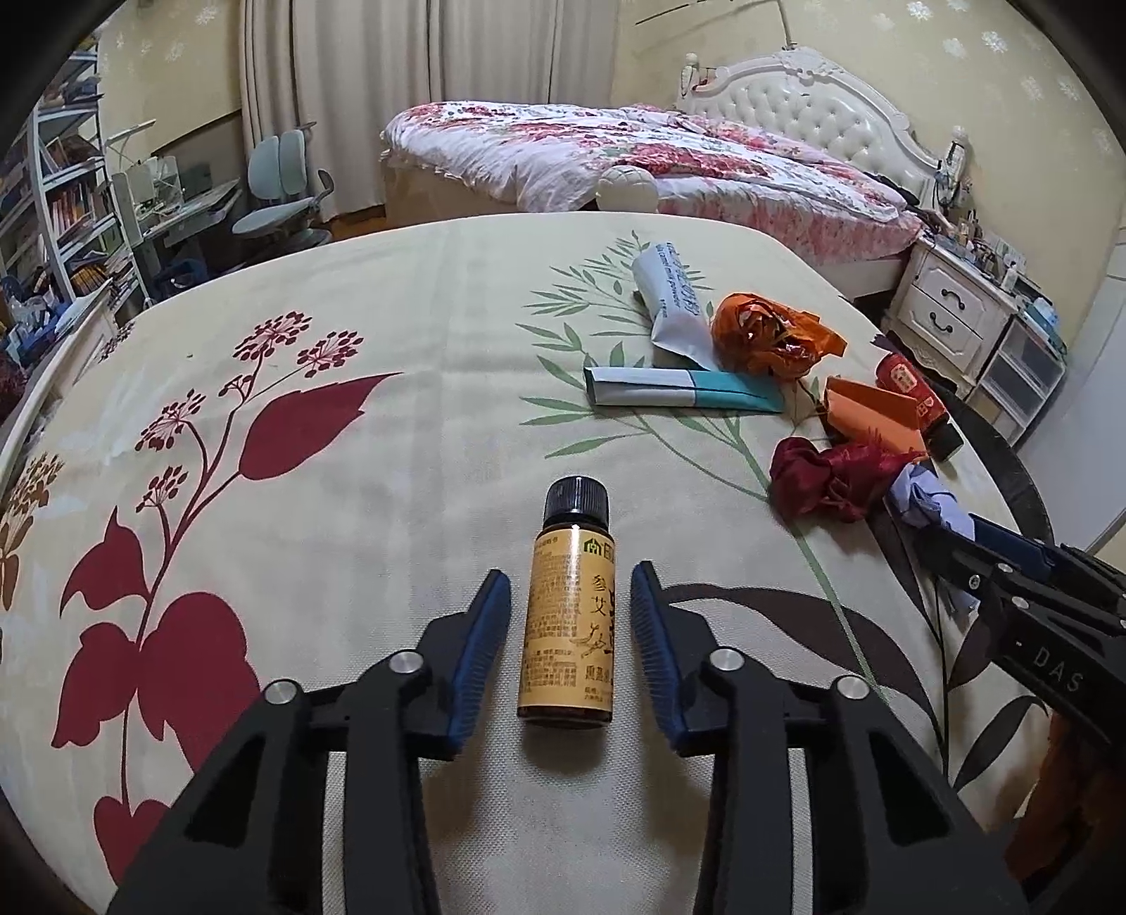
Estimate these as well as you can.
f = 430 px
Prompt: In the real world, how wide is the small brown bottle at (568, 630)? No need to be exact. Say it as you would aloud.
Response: One inch

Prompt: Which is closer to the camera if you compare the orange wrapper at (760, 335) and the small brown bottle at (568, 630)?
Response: The small brown bottle

